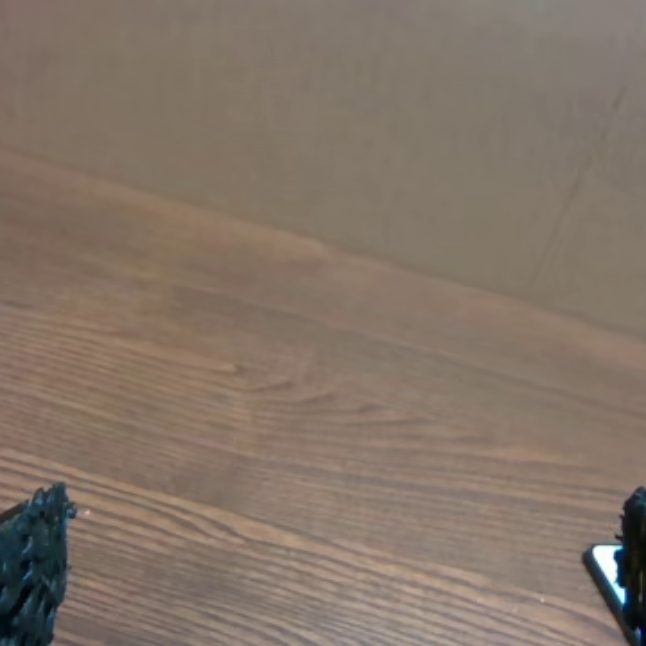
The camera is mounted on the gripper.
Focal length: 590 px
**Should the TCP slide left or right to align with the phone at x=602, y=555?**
right

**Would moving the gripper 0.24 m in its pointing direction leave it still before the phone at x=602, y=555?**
no

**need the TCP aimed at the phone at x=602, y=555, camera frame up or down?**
down

